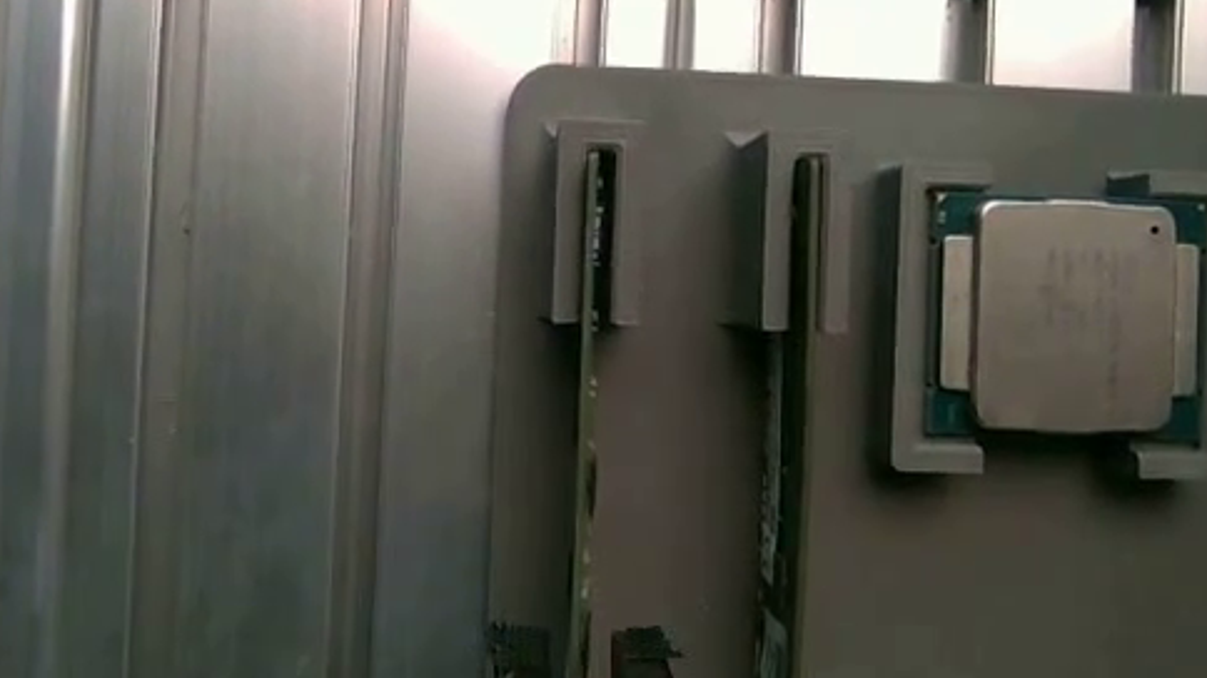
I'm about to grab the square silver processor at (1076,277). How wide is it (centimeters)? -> About 3.8 centimeters across.
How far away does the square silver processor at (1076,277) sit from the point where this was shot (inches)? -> Looks like 7.3 inches.
